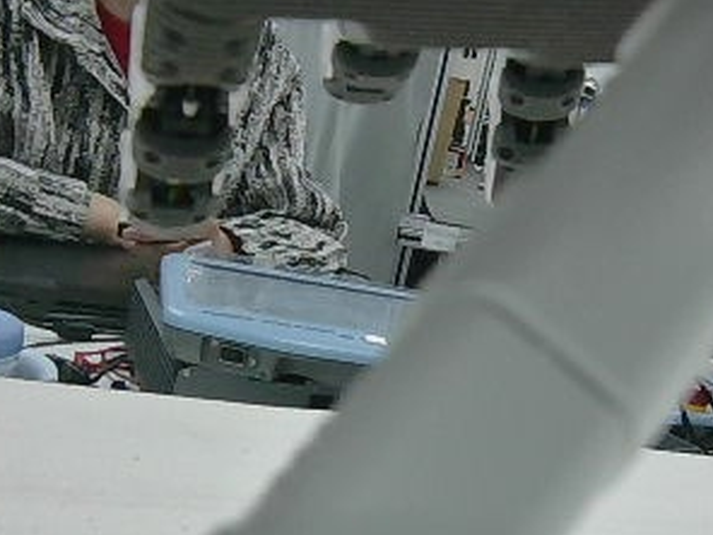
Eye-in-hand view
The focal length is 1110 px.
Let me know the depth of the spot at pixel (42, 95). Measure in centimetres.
118.0 centimetres.
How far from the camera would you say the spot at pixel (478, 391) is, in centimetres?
6.5 centimetres.
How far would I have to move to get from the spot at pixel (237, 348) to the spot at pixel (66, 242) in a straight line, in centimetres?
50.4 centimetres.
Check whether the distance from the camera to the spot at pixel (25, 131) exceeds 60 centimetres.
Yes.
